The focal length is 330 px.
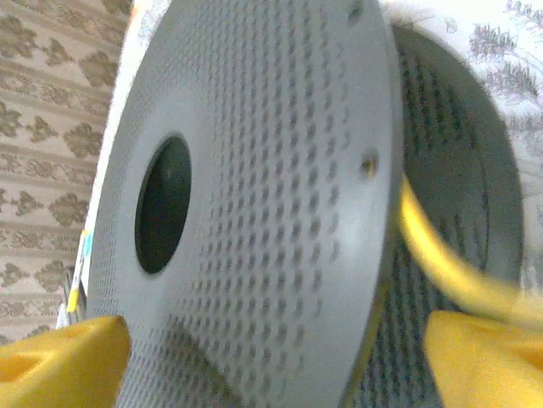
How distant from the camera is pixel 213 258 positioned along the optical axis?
3.45 inches

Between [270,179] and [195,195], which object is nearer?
[270,179]

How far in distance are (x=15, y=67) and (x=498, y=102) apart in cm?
72.7

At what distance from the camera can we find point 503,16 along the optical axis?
102 millimetres

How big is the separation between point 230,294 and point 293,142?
0.128ft

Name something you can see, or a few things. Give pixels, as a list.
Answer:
- cord [422, 246]

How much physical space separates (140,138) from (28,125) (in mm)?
593

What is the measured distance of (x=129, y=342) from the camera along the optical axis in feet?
0.31

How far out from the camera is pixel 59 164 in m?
0.64

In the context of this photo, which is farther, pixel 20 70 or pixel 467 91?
pixel 20 70

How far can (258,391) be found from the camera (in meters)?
0.07

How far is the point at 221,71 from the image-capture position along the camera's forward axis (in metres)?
0.10

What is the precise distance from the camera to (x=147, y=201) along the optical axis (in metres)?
0.15

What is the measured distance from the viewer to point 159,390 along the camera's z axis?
0.322 feet

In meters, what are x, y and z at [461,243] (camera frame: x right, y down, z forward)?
(0.056, 0.012, 0.098)

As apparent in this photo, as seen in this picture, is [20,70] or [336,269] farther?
[20,70]

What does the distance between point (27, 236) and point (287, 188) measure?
0.74 meters

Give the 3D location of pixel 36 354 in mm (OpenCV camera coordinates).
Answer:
(-51, 32, 71)
